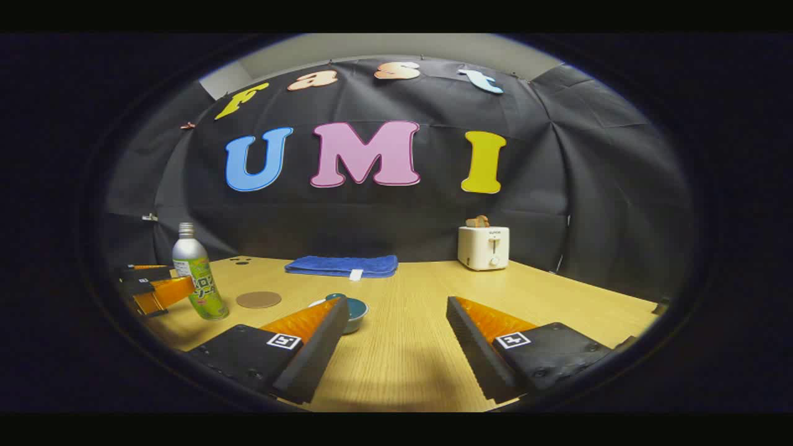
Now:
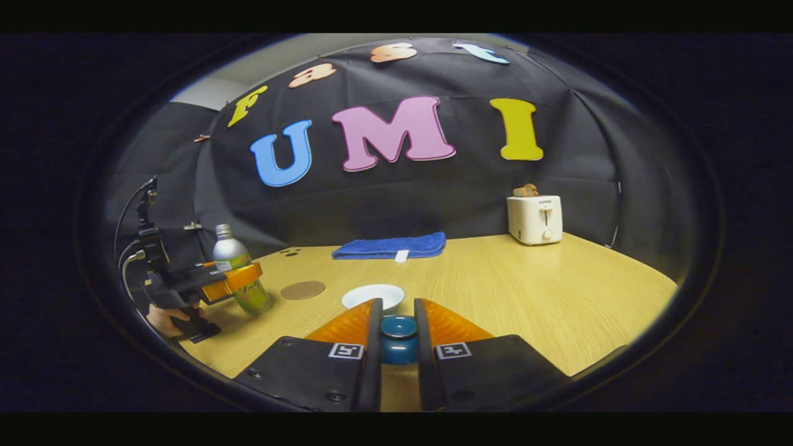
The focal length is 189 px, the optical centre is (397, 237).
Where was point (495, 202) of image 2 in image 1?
[447, 230]
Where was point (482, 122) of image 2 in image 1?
[452, 154]
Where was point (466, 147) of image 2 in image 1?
[430, 176]
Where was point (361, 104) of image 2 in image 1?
[345, 120]
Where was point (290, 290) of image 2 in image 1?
[245, 299]
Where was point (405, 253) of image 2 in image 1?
[359, 272]
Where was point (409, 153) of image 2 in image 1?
[376, 177]
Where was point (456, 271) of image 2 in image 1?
[408, 291]
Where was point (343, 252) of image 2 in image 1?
[296, 266]
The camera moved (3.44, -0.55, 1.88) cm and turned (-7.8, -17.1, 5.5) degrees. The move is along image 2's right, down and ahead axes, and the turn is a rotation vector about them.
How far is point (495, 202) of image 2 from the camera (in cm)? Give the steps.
Same point in image 1: (447, 230)
Lens distortion: too large to triangulate
Depth ~ 57.6 cm
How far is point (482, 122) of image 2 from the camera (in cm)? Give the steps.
Same point in image 1: (452, 154)
Lens distortion: too large to triangulate
Depth ~ 44.5 cm
